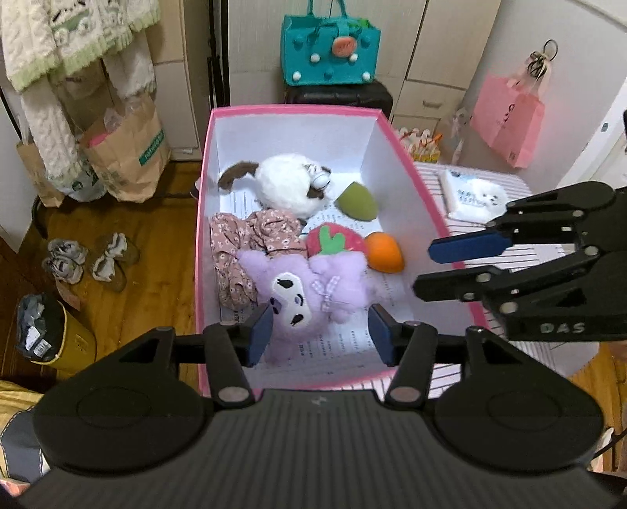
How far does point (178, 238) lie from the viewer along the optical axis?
1087 millimetres

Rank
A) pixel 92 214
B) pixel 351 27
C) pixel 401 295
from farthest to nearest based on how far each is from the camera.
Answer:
1. pixel 92 214
2. pixel 351 27
3. pixel 401 295

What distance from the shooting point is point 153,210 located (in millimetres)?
1144

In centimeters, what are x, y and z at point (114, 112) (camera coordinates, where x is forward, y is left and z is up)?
(79.4, 72.7, 46.5)

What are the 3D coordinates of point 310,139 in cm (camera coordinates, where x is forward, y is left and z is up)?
(35.4, 0.8, 12.7)

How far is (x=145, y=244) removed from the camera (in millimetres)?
1049

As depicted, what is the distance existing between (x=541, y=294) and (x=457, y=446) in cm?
9.9

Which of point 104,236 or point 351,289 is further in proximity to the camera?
point 104,236

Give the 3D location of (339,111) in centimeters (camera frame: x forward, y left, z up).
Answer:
(32.8, -2.8, 15.6)

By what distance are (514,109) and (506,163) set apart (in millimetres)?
229

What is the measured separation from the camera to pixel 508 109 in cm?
82.3

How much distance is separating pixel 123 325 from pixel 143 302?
0.120 meters

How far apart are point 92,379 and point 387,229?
1.101 ft

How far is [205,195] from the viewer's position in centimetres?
24.6

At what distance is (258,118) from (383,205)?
18.4 centimetres

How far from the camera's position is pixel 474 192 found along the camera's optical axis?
413 mm

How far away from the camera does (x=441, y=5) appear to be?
0.752 metres

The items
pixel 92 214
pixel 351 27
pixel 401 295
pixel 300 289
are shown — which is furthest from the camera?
pixel 92 214

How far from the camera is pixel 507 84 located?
800mm

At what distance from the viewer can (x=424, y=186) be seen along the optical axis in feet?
0.871

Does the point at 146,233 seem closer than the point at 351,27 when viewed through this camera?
No

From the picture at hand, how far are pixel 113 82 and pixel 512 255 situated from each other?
4.167 feet

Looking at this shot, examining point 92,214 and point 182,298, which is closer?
point 182,298
